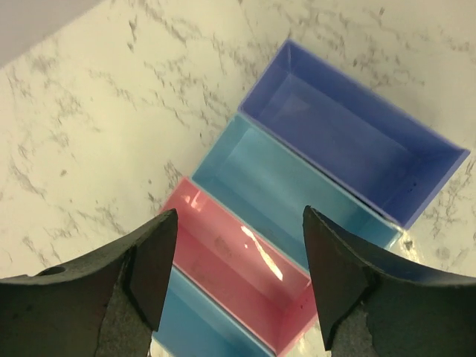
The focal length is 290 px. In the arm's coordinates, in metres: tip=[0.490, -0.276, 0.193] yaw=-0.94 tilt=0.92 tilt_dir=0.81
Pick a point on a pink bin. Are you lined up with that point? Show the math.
Pink bin: pixel (266, 293)
Where the gripper would land if it went straight down: (275, 199)
Gap right in the picture ≈ -0.012 m
Gap up in the picture ≈ -0.104 m
Picture right, in the arm's axes = (cos(yaw), sin(yaw)) = (cos(-0.94), sin(-0.94)) = (0.590, -0.808)
Picture up, in the arm's axes = (-sin(yaw), cos(yaw)) = (0.808, 0.590)
Move = gap right × picture right + gap up × picture up = -0.012 × (0.590, -0.808) + (-0.104) × (0.808, 0.590) = (-0.091, -0.052) m
New position = tip + move = (0.490, -0.276) + (-0.091, -0.052) = (0.399, -0.328) m
Length of the move = √((-0.091)² + (-0.052)²) = 0.105 m
Lined up (within 0.02 m)? 0.105 ≥ 0.02, so no
